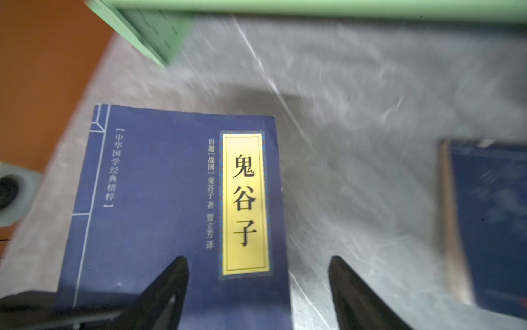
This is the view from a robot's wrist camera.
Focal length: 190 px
<question>If you covered the half of the photo that doesn't show the blue book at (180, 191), which half would stay visible, right or left?
Options: right | left</question>
<answer>left</answer>
<question>Is the gripper's horizontal pixel coordinate larger or smaller than the blue book's, when x is measured from the left edge of the camera image?
Options: larger | smaller</question>
<answer>larger</answer>
